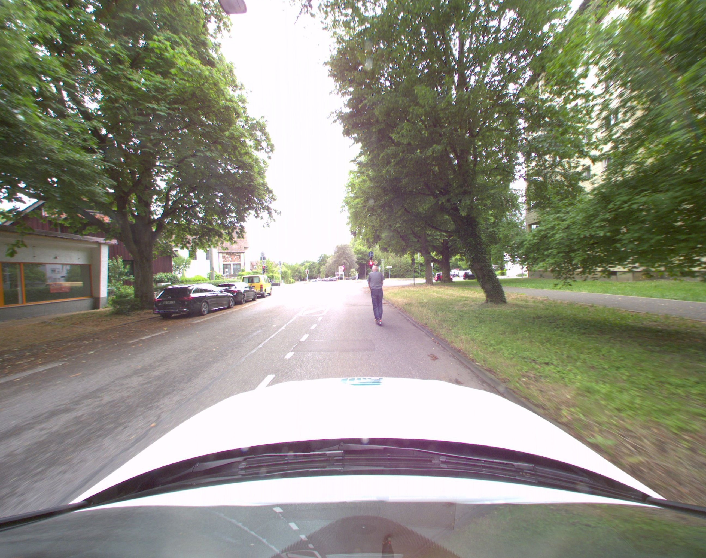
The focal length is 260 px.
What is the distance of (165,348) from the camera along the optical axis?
5961 mm

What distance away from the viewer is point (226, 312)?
12.8 meters

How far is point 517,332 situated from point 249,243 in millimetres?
64487

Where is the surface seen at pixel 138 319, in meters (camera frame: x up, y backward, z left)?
(-1.70, -10.93, 9.06)

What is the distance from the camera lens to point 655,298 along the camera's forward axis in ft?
29.7

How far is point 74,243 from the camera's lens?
13980mm

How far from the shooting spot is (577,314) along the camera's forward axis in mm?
7149

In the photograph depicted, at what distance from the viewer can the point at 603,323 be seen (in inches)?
231

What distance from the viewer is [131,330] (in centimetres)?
866

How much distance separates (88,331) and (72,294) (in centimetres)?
1058

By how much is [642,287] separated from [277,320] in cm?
1731

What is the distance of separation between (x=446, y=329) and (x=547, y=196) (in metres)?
3.81

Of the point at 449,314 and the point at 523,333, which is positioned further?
the point at 449,314

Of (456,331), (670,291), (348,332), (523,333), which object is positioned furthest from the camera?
(670,291)

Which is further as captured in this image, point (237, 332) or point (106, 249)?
point (106, 249)

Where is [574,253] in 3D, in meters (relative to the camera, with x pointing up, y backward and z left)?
(0.47, -5.23, -4.29)

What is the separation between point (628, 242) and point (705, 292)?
10430 mm

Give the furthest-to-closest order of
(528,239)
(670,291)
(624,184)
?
(670,291) > (528,239) > (624,184)

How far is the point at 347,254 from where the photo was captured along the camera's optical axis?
69748mm

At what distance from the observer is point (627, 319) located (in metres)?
6.21

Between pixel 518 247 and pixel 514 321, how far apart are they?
6.13 ft

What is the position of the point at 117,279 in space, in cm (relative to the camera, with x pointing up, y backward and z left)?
(-17, -1797, 1635)

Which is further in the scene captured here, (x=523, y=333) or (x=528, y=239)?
(x=523, y=333)
